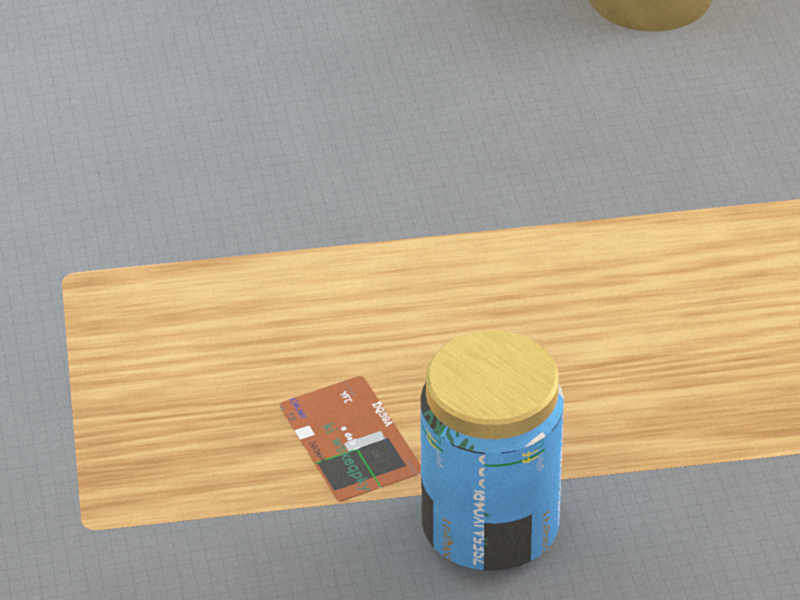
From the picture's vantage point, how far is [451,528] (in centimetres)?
166.1

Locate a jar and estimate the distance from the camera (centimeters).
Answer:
(491, 450), 161.0 centimeters

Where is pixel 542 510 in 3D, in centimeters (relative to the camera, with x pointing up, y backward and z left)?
(-11.4, -165.8, -7.7)

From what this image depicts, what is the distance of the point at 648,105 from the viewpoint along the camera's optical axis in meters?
1.967

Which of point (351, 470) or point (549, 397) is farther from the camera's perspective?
point (351, 470)

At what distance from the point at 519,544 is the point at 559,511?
0.038 metres

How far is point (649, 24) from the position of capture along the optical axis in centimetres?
201.7

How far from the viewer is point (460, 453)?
1616 millimetres

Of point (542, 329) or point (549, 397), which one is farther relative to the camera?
point (542, 329)

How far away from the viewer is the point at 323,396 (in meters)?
1.780

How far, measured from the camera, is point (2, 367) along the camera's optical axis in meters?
1.802

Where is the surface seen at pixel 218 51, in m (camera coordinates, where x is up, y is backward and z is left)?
(0.163, -2.012, 0.119)

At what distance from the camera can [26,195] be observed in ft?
6.271

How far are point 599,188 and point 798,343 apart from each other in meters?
0.178

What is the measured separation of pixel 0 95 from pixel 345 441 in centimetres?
38.7

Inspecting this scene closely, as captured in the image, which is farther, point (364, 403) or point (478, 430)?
point (364, 403)

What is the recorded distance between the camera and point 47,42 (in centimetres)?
202.1

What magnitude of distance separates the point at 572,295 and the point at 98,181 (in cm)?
31.2
